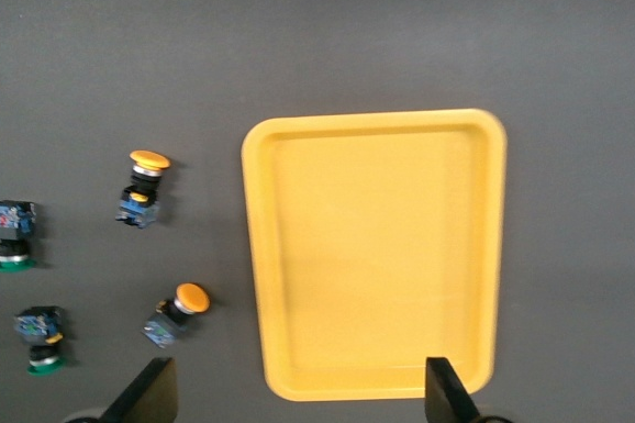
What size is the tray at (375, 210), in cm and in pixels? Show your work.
Actual size ≈ 26.7 cm
Opposite edges: (252, 261), (499, 250)
Size in pixels = √((499 - 252)² + (261 - 250)²) = 247 px
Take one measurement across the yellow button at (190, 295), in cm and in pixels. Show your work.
Actual size ≈ 4.2 cm
Opposite edges: (180, 284), (205, 310)
Size in pixels = √((205 - 180)² + (310 - 284)²) = 36 px
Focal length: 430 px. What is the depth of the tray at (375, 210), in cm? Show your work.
Depth = focal length · actual size / size in pixels = 430 · 26.7 / 247 = 46.5 cm
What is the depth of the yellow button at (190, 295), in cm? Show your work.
Depth = focal length · actual size / size in pixels = 430 · 4.2 / 36 = 50.2 cm
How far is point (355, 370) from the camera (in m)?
0.530
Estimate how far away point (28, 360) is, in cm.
55.0
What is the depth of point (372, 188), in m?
0.467
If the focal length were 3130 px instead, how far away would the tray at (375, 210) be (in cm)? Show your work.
Depth = focal length · actual size / size in pixels = 3130 · 26.7 / 247 = 338.3 cm
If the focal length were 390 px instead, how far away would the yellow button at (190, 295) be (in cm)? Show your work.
Depth = focal length · actual size / size in pixels = 390 · 4.2 / 36 = 45.5 cm
